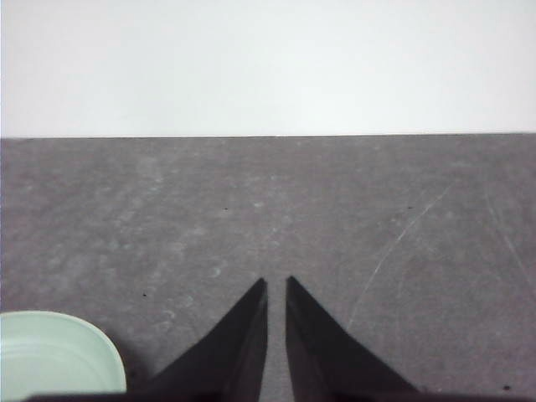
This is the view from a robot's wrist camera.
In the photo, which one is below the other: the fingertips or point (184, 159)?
The fingertips.
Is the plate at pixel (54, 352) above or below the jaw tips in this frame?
Below.
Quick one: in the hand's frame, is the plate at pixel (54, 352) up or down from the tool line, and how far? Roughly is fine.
Down: 5 inches.
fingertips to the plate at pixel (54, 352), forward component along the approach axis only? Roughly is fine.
4 inches.
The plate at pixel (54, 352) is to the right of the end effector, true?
no
